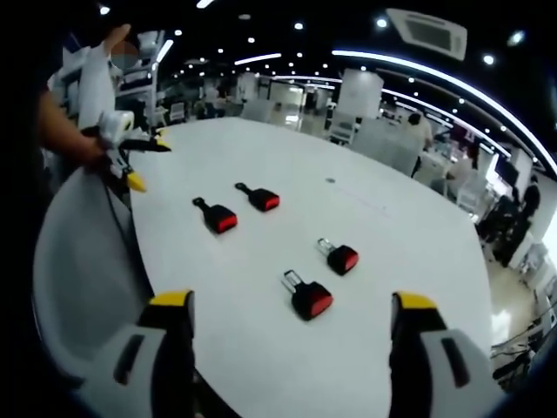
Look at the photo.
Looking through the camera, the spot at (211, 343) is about 181 mm away.
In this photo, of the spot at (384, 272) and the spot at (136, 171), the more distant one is the spot at (136, 171).
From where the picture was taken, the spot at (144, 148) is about 312 mm away.
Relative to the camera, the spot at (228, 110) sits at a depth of 4705 mm.
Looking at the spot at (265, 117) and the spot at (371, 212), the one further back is the spot at (265, 117).
